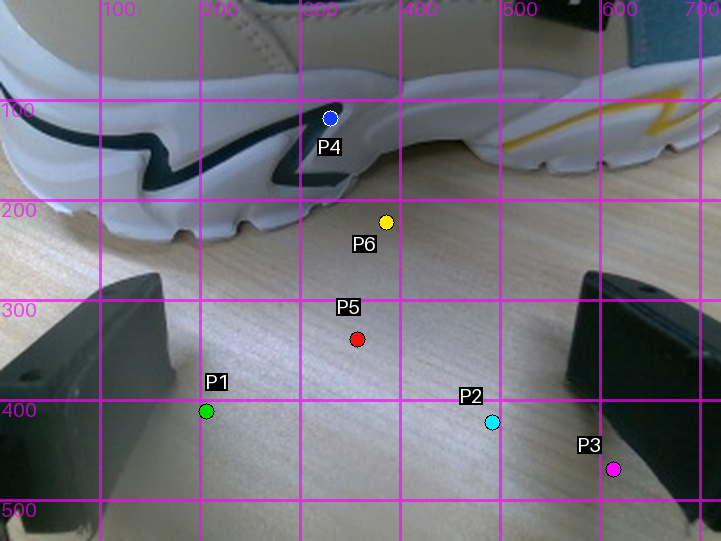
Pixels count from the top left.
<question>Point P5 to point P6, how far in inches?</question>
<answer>1.2in</answer>
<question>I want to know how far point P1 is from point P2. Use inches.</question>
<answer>2.2in</answer>
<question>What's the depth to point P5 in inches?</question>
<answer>4.1in</answer>
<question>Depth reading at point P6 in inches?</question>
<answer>4.7in</answer>
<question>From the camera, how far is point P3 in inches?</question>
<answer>3.7in</answer>
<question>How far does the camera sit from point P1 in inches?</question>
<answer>3.8in</answer>
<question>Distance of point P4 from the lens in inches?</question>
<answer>3.9in</answer>
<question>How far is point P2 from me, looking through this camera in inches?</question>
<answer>3.8in</answer>
